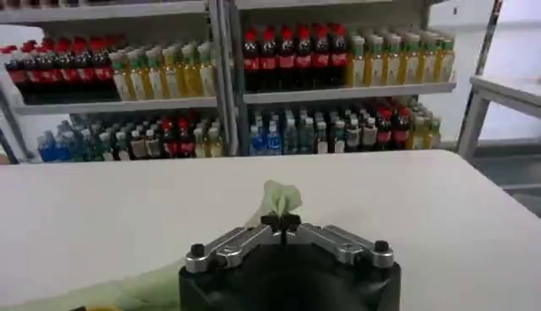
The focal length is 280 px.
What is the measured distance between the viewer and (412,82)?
1.17m

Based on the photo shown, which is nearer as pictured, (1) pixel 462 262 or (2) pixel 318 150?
(1) pixel 462 262

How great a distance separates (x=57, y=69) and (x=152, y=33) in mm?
439

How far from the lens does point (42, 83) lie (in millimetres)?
1163

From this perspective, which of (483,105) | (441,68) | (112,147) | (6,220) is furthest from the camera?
(112,147)

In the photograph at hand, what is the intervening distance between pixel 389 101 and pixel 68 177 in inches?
50.63

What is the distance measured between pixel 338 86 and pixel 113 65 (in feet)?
3.08

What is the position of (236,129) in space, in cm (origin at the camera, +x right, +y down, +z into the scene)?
(-15.9, -13.1, 118.7)

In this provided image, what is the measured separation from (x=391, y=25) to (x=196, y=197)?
1.38m

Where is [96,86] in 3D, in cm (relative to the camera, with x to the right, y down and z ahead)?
(-76.0, -31.8, 118.9)

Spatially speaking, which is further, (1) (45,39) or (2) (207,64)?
(1) (45,39)

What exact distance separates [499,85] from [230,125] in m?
0.95

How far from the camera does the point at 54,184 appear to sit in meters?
0.46

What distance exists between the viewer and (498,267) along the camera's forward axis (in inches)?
10.83

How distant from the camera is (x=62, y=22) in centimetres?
133.3

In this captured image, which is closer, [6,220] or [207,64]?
[6,220]

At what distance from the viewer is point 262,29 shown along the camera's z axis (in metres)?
1.31

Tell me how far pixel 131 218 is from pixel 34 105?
119.9cm

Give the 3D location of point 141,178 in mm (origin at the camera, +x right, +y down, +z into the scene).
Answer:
(-221, 30, 465)

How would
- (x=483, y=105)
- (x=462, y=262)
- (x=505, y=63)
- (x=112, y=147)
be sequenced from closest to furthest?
1. (x=462, y=262)
2. (x=483, y=105)
3. (x=112, y=147)
4. (x=505, y=63)

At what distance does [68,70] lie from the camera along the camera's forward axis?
114.1 centimetres

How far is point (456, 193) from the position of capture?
38.8 centimetres

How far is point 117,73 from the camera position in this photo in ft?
3.78
